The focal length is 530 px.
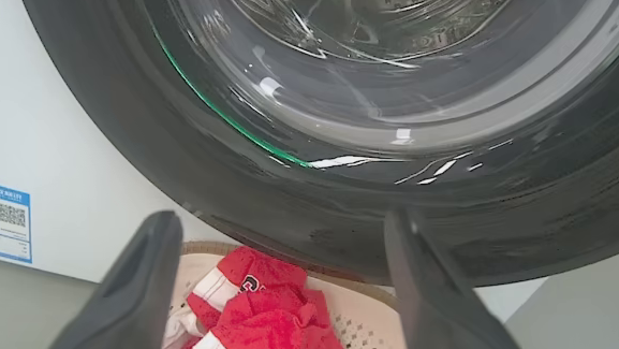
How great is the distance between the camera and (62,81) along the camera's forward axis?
1.427ft

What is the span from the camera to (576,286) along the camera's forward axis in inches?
36.98

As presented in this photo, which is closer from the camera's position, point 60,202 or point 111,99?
point 111,99

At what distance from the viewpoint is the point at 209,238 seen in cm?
53.8

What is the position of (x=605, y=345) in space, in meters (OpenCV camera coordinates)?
(0.476, 0.275, 0.850)

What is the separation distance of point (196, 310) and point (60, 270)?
17.8 centimetres

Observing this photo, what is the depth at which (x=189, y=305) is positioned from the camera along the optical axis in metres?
0.54

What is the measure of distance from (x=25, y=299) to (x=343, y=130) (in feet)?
1.40

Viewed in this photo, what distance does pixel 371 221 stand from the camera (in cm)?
43.5

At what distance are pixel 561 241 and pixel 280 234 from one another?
212mm

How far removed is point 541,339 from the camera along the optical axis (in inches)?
31.70

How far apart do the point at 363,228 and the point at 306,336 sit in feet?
0.34

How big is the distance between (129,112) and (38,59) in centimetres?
9.9

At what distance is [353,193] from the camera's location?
1.430 feet

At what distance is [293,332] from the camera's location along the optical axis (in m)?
0.43

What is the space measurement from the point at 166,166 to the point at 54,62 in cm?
11.7

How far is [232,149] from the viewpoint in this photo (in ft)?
1.38

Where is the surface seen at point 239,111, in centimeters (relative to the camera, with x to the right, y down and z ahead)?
(-5.4, -5.0, 41.3)

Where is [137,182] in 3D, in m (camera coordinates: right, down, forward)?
(-0.164, 0.008, 0.499)
